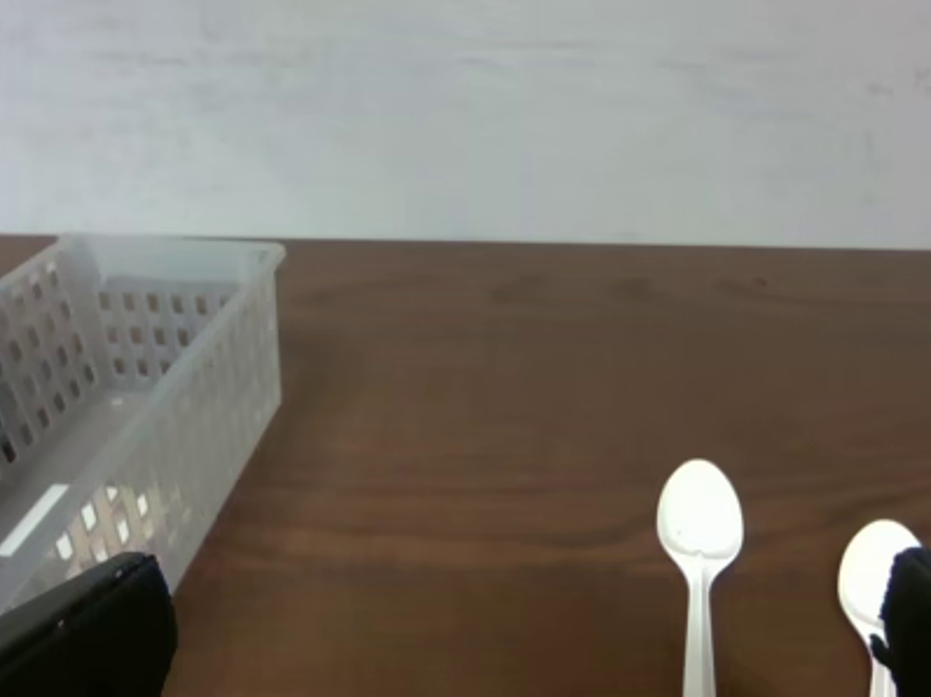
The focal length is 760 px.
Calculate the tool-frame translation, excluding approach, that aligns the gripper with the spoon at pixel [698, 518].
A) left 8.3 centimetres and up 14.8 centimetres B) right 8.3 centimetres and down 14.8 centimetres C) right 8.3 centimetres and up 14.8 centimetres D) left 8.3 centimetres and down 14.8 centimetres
B)
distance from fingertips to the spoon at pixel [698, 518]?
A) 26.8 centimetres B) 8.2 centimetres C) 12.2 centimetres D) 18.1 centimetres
A)
